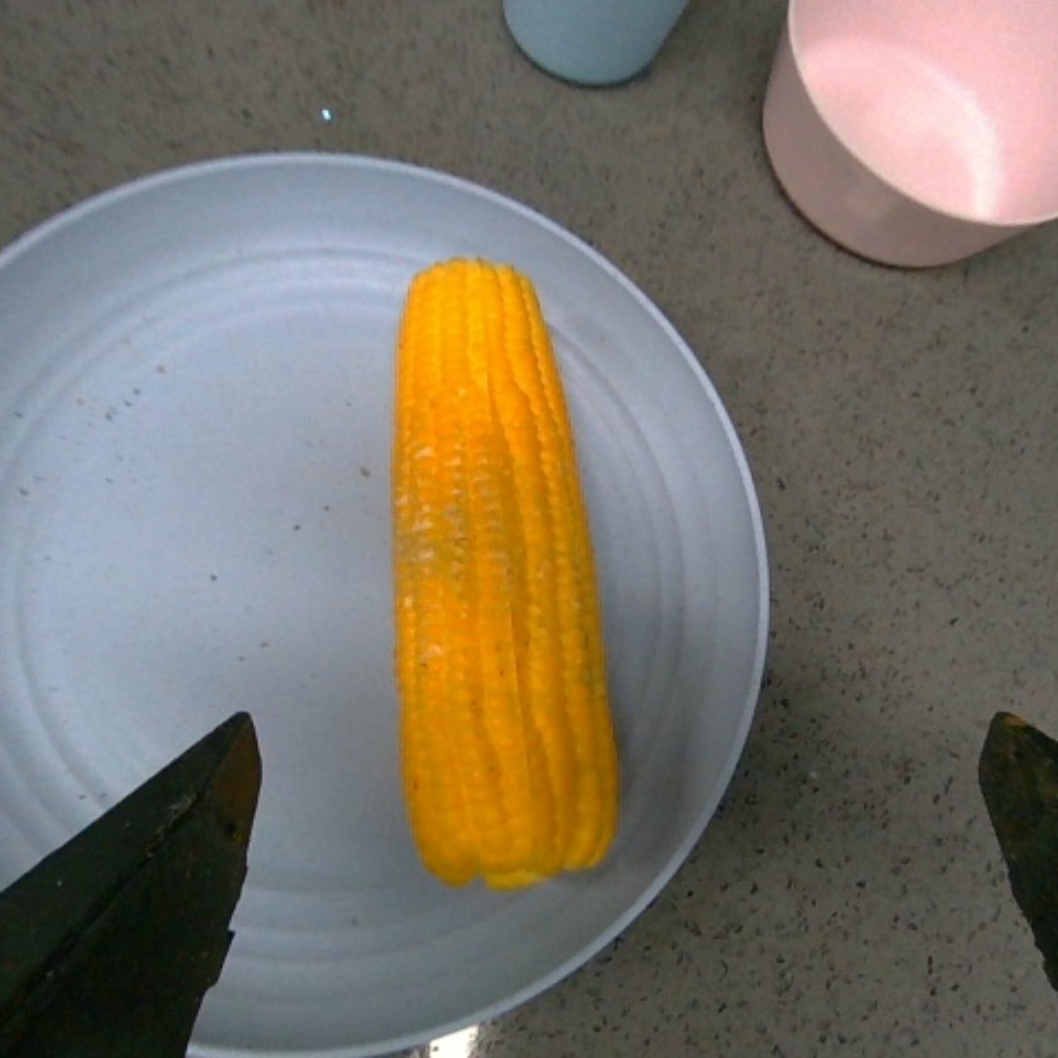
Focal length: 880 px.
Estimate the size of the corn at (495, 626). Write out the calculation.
Physical span ~ 15.1 cm
Edge pixels: (459, 260), (521, 885)
Span in the image = sqrt((521 - 459)**2 + (885 - 260)**2) = 628 px
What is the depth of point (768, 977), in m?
0.24
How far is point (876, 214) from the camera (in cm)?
28.0
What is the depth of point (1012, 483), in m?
0.29
